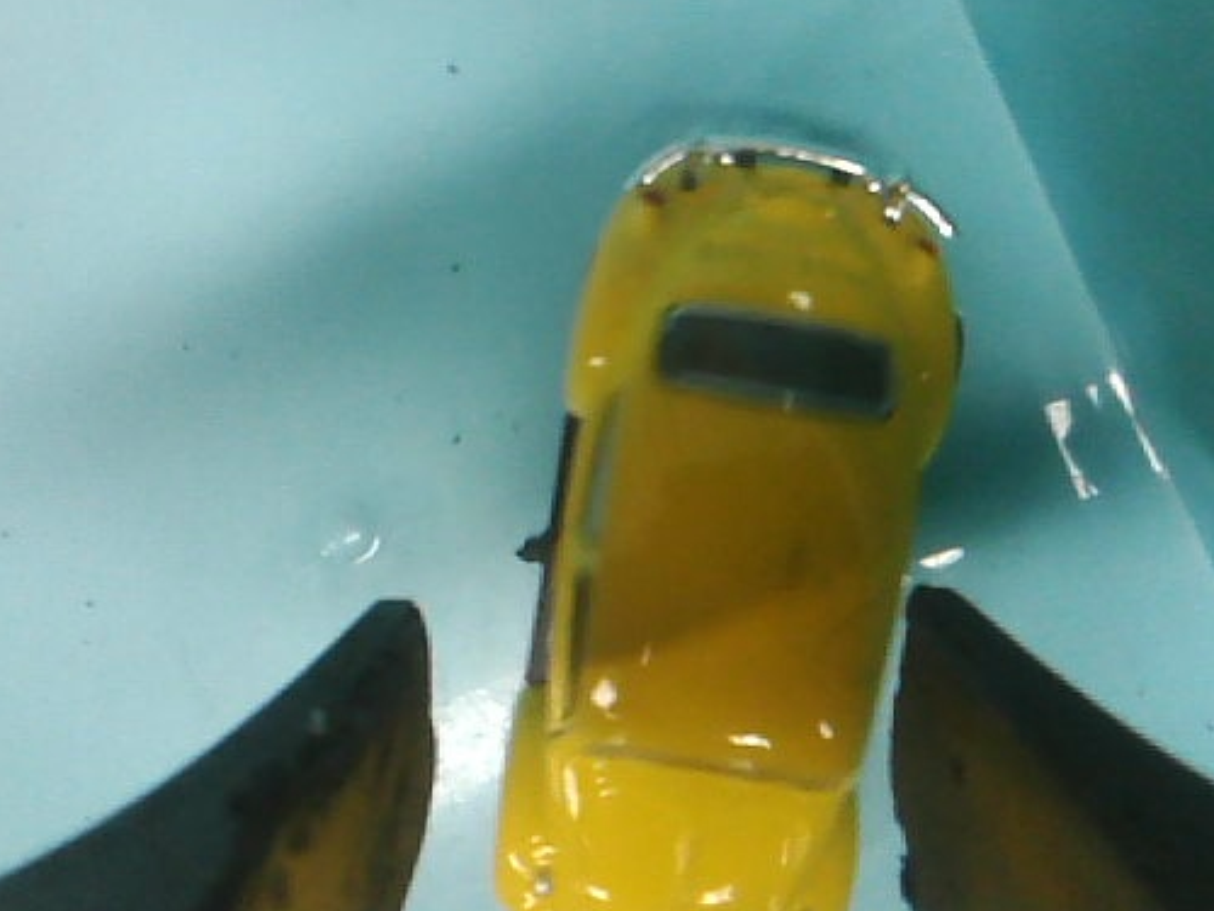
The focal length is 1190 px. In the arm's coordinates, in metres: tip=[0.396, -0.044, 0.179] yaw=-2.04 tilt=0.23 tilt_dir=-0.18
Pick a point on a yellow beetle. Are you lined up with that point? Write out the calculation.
Yellow beetle: at (766, 348)
Where the gripper would land: (653, 694)
Offset right in the picture ≈ 0.011 m
Offset up in the picture ≈ 0.037 m
Picture right, in the arm's axes = (cos(yaw), sin(yaw)) = (cos(-2.04), sin(-2.04)) = (-0.452, -0.892)
Picture up, in the arm's axes = (-sin(yaw), cos(yaw)) = (0.892, -0.452)
Move = offset right × picture right + offset up × picture up = 0.011 × (-0.452, -0.892) + 0.037 × (0.892, -0.452) = (0.028, -0.027) m
New position = tip + move = (0.396, -0.044) + (0.028, -0.027) = (0.424, -0.071) m
Length of the move = √(0.028² + (-0.027)²) = 0.039 m
Lined up (within 0.02 m)? 0.039 ≥ 0.02, so no
